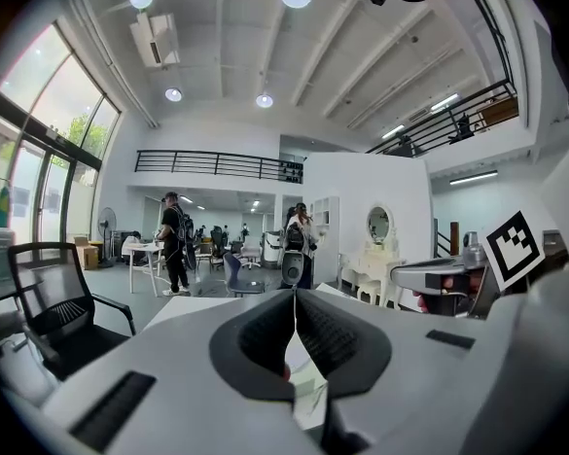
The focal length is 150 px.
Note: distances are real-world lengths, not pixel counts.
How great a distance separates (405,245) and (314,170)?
378.0 centimetres

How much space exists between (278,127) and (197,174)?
3914 mm

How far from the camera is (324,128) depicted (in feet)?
20.595

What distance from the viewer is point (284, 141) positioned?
252.68 inches

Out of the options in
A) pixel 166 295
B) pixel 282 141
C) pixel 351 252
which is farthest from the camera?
pixel 282 141

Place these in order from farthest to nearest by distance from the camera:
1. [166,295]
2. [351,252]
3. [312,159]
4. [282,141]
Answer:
[282,141], [312,159], [351,252], [166,295]

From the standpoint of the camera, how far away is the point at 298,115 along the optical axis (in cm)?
590.1

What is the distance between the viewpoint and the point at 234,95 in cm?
481.4

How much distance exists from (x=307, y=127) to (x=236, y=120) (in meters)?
3.248

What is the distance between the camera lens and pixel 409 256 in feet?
5.730

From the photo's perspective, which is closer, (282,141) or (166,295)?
(166,295)

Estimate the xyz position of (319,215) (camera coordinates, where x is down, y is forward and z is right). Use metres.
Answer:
(-0.319, 3.805, 0.923)

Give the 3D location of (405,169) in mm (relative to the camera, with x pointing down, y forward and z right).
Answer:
(-903, 1799, 1898)

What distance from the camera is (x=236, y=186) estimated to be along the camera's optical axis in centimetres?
513.7

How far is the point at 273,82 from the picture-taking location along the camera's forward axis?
14.335 ft

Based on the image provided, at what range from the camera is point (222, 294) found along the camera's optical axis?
8.477 feet

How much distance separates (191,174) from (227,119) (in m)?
2.805

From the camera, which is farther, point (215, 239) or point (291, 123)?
point (291, 123)

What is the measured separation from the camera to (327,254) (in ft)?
11.072

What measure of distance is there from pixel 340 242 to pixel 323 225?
2.015ft

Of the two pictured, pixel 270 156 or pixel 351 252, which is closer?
pixel 351 252

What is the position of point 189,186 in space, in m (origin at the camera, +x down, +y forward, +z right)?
(-1.409, 4.638, -3.374)

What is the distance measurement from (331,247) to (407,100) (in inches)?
296.00
